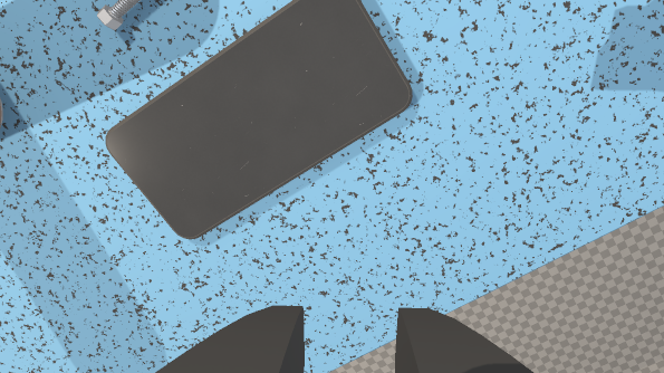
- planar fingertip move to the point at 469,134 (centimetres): right 6, then up 1
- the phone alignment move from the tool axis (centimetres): left 5, then up 3
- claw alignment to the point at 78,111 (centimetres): left 14, then up 2
